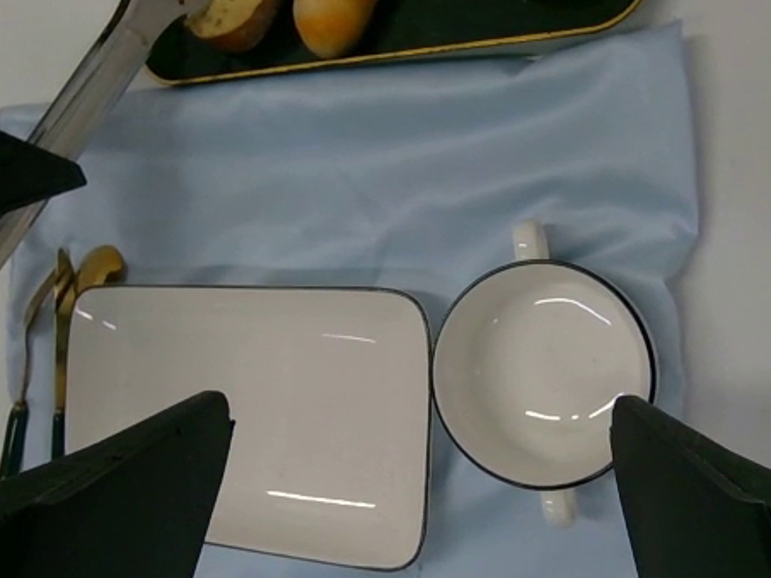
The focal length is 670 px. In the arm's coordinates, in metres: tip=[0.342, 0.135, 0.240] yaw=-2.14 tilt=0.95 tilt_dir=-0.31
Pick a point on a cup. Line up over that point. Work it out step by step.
Cup: at (543, 343)
Going straight down, the gripper lands at: (569, 374)
Offset right in the image ≈ -0.012 m
Offset up in the image ≈ 0.016 m
Image right, in the arm's axes = (cos(yaw), sin(yaw)) = (cos(-2.14), sin(-2.14)) = (-0.539, -0.842)
Image up, in the arm's axes = (-sin(yaw), cos(yaw)) = (0.842, -0.539)
Move = offset right × image right + offset up × image up = -0.012 × (-0.539, -0.842) + 0.016 × (0.842, -0.539) = (0.020, 0.001) m
Goal = tip + move = (0.342, 0.135) + (0.020, 0.001) = (0.362, 0.136) m
Length of the move = √(0.020² + 0.001²) = 0.02002 m
Lined up to begin with (within 0.02 m)? 0.02002 ≥ 0.02, so no
